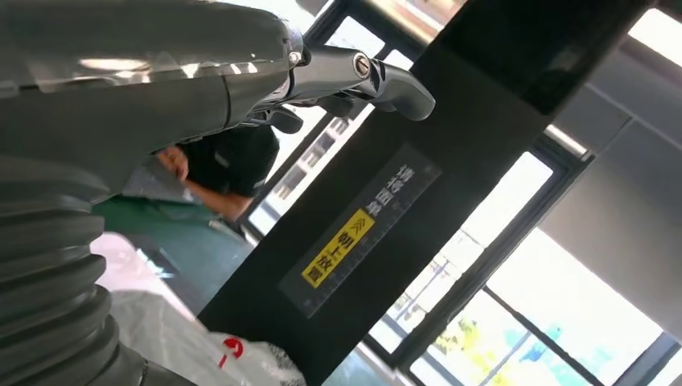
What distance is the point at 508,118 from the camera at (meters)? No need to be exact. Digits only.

0.35

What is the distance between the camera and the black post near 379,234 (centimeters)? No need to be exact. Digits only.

34

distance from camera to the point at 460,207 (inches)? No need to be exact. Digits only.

13

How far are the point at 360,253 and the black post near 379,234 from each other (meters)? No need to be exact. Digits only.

0.03

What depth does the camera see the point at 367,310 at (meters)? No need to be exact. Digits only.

0.33

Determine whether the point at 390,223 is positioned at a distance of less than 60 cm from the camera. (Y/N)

Y

